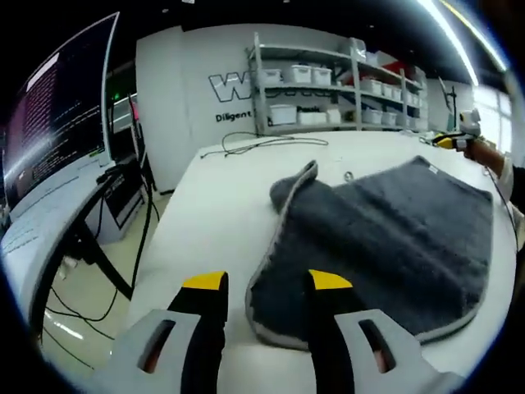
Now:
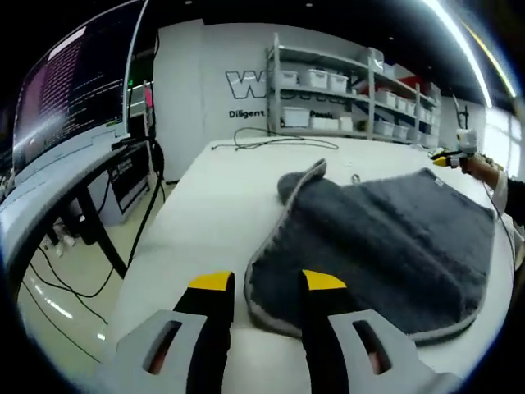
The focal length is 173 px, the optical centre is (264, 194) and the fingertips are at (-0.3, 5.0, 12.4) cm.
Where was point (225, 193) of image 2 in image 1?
[218, 205]
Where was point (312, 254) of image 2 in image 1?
[308, 262]
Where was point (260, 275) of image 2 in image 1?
[259, 297]
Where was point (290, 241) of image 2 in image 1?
[286, 254]
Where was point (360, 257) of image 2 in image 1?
[355, 261]
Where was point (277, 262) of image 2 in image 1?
[275, 279]
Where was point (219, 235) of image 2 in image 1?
[215, 252]
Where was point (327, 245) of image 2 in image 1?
[321, 252]
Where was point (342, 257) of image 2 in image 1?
[337, 262]
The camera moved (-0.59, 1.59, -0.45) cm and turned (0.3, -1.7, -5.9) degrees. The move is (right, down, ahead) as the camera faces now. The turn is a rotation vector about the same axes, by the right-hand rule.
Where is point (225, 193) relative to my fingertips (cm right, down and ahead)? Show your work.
Match in image 1: (218, 205)
Lens distortion: small
Corrected for the turn = (218, 205) rotated by (-0.3, 1.7, 5.9) degrees = (223, 201)
Shift in y = 201 − 193 = 8 px, too small to triangulate
Estimated depth ≈ 31.2 cm
Right of the camera = (x − centre x) × depth / focal length = (225 − 264) × 31.2 / 173 = -7.0 cm
Down from the camera = (y − centre y) × depth / focal length = (193 − 194) × 31.2 / 173 = -0.2 cm
From the fingertips = (right, down, depth) − fingertips = (-7.0, -0.2, 31.2) − (-0.3, 5.0, 12.4) = (-6.7, -5.2, 18.8) cm
If I closed now, would that point be between the fingertips? no
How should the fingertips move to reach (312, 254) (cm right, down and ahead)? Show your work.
Match in image 1: (308, 262)
Lens distortion: too large to triangulate
Estimated depth ≈ 16.1 cm
Right of the camera ≈ 4.7 cm
Down from the camera ≈ 5.9 cm
From the fingertips = (right, down, depth) − fingertips = (4.7, 5.9, 16.1) − (-0.3, 5.0, 12.4) = (5.0, 0.9, 3.7) cm
If I closed now, would that point be between the fingertips? no
